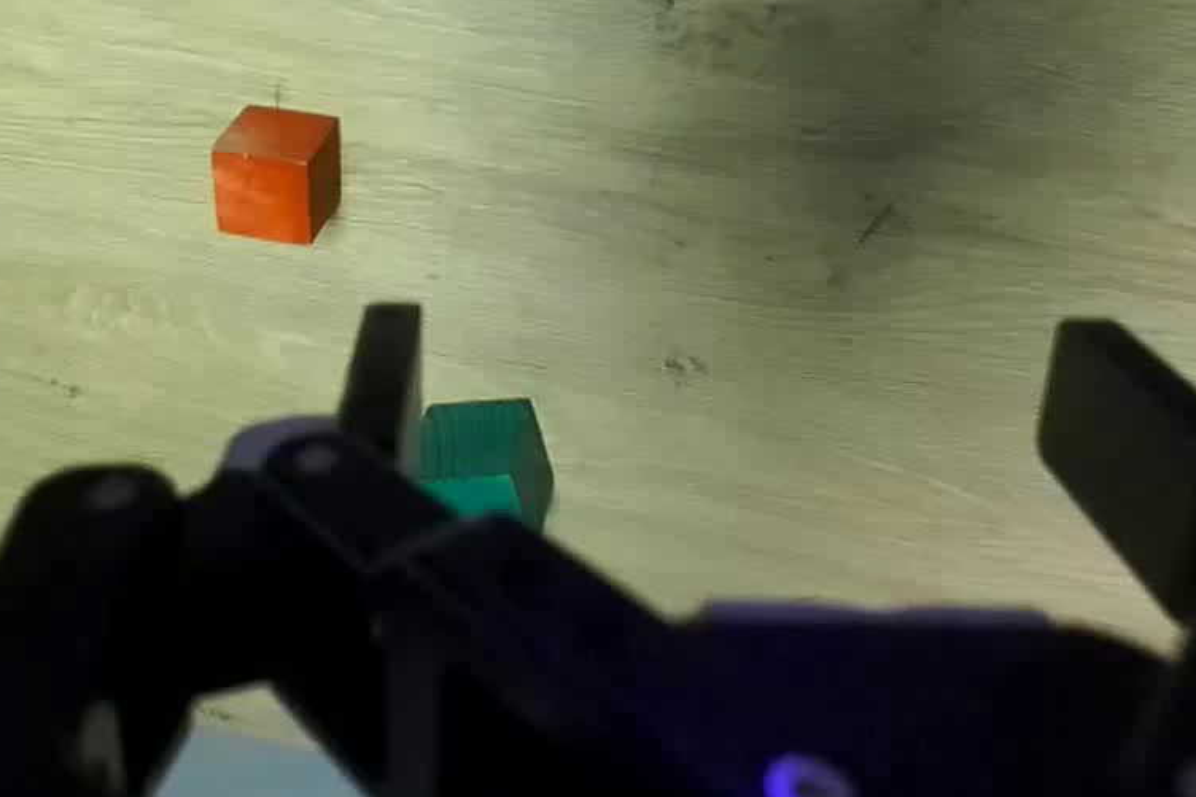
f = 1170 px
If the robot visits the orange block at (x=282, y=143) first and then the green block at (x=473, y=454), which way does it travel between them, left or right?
right
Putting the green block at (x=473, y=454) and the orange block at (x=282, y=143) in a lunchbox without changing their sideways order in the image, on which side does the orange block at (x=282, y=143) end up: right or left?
left
